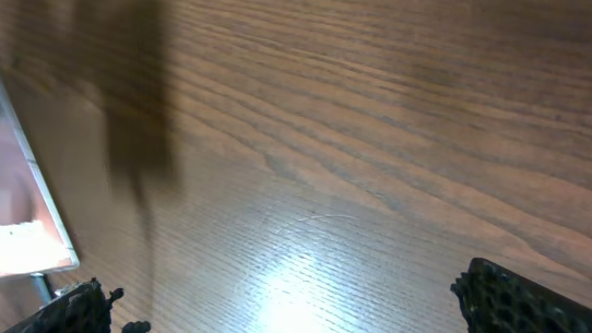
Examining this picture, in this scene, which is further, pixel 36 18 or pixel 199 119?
pixel 36 18

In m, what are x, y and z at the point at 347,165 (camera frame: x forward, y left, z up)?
(0.251, -0.036, 0.001)

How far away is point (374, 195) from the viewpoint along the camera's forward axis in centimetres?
24.6

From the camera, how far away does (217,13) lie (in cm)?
28.1

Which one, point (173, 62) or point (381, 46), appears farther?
point (173, 62)

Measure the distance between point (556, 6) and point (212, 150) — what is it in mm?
241

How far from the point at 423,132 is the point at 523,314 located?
176mm

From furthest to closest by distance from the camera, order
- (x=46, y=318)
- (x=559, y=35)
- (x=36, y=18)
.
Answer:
1. (x=36, y=18)
2. (x=559, y=35)
3. (x=46, y=318)

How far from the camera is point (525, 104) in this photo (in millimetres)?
219

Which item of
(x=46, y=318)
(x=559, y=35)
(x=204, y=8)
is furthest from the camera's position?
(x=204, y=8)

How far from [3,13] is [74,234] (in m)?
0.25

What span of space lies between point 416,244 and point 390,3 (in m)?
0.16

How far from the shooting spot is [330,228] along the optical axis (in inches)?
10.05

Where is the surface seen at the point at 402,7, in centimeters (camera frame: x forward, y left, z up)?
(23.9, -7.0, 10.5)

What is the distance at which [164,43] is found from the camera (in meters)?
0.30

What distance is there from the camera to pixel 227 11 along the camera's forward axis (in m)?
0.28

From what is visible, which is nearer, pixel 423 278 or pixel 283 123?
pixel 423 278

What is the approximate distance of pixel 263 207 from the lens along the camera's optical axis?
0.27 meters

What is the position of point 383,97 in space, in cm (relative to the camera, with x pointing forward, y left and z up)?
(24.3, -5.9, 4.6)

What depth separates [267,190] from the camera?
270 mm

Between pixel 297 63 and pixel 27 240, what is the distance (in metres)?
0.34

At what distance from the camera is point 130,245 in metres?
0.31

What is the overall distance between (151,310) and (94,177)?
0.14 metres
